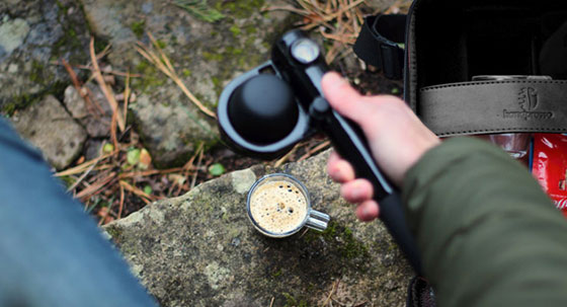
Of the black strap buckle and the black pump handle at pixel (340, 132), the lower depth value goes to the black pump handle.
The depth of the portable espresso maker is 47.2 cm.
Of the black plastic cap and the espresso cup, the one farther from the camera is the espresso cup.
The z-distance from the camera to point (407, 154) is 43.7 cm.
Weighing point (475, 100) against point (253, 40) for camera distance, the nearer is point (475, 100).
